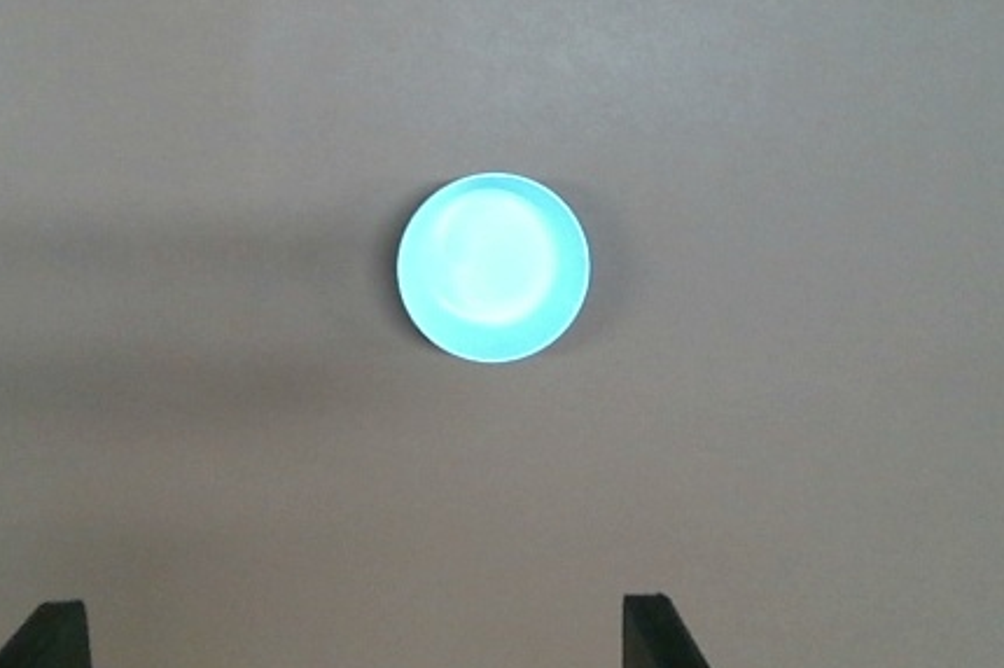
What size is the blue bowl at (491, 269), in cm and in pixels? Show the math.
Actual span ≈ 12.5 cm
Edges: (424, 336), (561, 199)
Apparent span = sqrt((561 - 424)^2 + (336 - 199)^2) = 194 px
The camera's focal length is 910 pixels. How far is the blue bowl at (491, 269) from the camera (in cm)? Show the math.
Distance from the camera = focal length * actual span / apparent span = 910 * 12.5 / 194 = 58.6 cm
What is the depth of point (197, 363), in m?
0.620
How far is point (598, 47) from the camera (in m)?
0.581
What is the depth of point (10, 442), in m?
0.632
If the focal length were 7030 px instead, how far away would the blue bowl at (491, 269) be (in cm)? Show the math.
Distance from the camera = focal length * actual span / apparent span = 7030 * 12.5 / 194 = 453.0 cm
